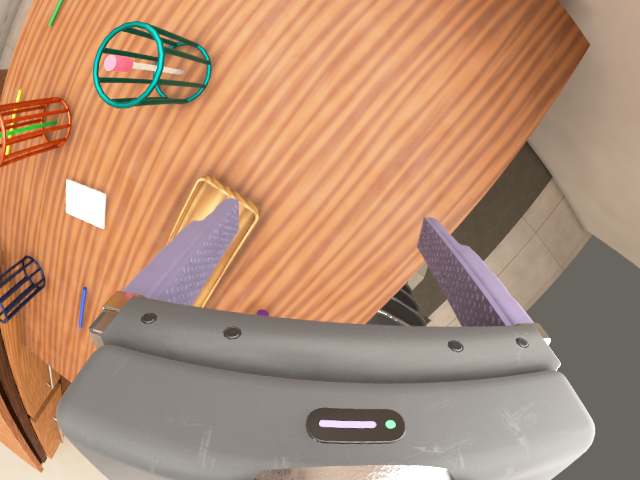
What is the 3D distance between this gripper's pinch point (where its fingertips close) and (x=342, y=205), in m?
0.17

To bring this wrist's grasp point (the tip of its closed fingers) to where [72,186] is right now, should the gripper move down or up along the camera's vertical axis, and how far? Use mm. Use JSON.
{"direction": "up", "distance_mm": 72}

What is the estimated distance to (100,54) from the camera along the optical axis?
0.612ft

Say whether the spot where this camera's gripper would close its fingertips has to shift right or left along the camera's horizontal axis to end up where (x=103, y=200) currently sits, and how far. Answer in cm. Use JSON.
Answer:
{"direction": "left", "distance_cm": 32.9}

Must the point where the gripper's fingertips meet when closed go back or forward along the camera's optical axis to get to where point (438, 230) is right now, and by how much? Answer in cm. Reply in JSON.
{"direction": "back", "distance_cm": 2.6}

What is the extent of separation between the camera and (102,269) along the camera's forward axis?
0.42 m

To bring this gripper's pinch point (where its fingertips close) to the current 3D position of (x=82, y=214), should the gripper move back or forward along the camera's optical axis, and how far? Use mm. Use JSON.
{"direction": "forward", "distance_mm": 167}

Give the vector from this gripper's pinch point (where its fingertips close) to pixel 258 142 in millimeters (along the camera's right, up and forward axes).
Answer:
(-81, 105, 136)

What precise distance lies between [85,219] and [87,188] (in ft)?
0.18

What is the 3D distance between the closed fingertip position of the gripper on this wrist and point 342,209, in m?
0.17

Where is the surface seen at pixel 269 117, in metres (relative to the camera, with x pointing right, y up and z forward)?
(-0.059, 0.143, 0.331)

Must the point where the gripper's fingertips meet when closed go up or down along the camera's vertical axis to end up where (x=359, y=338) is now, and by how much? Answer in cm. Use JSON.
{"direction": "down", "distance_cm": 3.7}

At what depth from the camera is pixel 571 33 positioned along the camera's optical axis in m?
0.25

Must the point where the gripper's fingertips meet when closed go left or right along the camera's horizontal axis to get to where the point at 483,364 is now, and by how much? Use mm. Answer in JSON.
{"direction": "right", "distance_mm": 35}

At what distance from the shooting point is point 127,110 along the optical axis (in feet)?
1.05

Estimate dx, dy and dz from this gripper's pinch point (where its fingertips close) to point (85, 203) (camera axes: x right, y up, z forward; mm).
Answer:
(-370, 45, 160)

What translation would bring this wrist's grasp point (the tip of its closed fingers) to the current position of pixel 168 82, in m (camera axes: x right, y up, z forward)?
(-0.143, 0.129, 0.014)

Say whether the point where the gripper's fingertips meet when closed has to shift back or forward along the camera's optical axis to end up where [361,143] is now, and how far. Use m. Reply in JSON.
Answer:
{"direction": "forward", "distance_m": 0.136}

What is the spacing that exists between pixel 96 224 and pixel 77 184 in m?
0.07

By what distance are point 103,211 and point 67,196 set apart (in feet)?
0.27
